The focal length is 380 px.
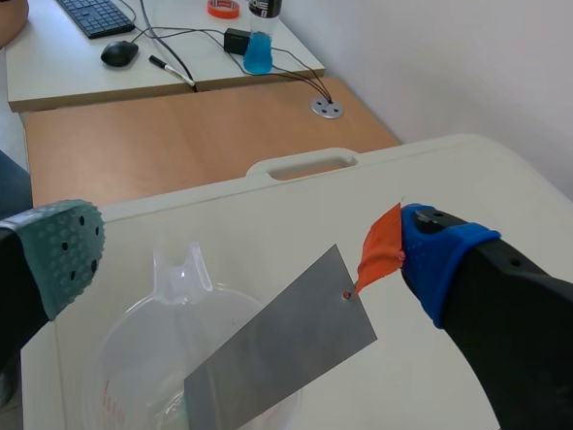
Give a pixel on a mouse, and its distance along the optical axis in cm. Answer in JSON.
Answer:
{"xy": [120, 53], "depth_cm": 79.6}

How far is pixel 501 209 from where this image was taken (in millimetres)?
400

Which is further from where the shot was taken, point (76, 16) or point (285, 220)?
point (76, 16)

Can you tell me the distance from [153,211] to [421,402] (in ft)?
0.82

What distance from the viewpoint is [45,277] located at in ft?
0.30

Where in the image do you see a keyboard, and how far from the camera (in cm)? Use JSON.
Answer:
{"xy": [84, 0], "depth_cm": 93.1}

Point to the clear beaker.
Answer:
[175, 366]

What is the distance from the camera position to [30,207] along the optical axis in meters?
0.84

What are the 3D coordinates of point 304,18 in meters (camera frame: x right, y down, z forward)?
(0.049, -0.528, 1.006)

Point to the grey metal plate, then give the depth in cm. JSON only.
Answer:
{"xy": [277, 349], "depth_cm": 17.7}

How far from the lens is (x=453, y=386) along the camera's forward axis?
27.1 cm

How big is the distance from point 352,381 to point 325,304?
0.426 ft

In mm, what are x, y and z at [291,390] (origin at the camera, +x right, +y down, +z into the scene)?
(2, 77, 166)

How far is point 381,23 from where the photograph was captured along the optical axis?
775mm

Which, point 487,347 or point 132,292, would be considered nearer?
point 487,347

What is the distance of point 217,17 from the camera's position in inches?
40.01

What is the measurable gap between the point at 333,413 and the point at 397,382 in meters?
0.05

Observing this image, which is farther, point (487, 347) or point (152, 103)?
point (152, 103)

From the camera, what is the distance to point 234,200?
34.2cm

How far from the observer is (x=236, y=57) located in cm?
89.9

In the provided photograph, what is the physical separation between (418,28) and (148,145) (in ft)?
1.79
